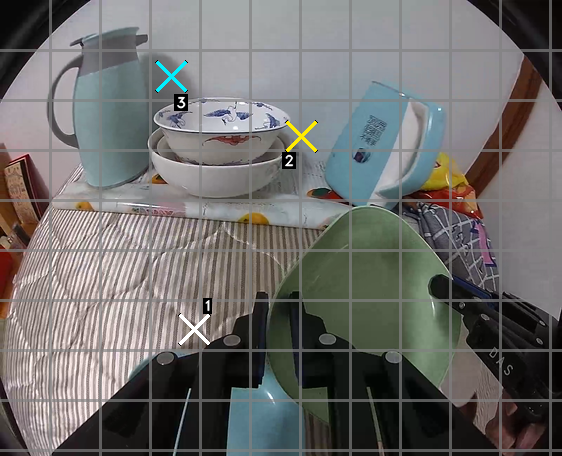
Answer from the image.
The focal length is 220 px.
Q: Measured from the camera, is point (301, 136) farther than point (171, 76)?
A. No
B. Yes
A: B.
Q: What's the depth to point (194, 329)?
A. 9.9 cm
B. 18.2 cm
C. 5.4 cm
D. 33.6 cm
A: B.
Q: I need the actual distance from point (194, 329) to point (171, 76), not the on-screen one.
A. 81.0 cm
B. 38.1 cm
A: B.
